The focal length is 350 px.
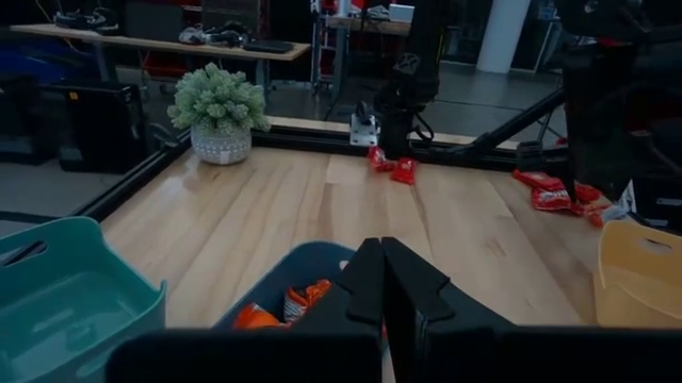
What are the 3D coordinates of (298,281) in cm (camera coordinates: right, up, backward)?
(-3.8, -7.5, -29.6)

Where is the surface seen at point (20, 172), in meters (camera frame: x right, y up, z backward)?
(-1.980, 0.133, -2.095)

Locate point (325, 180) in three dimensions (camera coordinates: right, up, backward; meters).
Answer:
(-0.028, 0.022, -0.542)

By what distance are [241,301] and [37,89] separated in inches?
103.22

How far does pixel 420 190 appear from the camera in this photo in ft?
1.766

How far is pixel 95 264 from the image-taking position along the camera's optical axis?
0.315 meters

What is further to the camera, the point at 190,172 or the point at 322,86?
the point at 322,86

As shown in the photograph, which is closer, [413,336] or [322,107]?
[413,336]

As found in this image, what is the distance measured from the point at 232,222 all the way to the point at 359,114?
423 mm

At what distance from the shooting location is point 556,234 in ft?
1.525

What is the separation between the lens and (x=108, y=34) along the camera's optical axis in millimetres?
2251

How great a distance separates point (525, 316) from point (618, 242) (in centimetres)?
16.5

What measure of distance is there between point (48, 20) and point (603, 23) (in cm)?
354.9

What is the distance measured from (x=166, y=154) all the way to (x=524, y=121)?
595mm

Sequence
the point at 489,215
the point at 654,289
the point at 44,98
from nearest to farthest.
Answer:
the point at 654,289, the point at 489,215, the point at 44,98

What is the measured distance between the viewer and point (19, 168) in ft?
7.034

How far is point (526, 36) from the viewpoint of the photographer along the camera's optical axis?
4.771 metres

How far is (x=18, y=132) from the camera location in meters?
2.171

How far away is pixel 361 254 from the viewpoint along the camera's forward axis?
91 mm

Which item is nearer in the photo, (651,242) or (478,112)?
(651,242)

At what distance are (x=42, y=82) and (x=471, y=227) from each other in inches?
107.20

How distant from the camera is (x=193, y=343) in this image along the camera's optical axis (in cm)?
3.6

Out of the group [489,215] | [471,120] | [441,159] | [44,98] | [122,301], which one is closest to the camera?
[122,301]
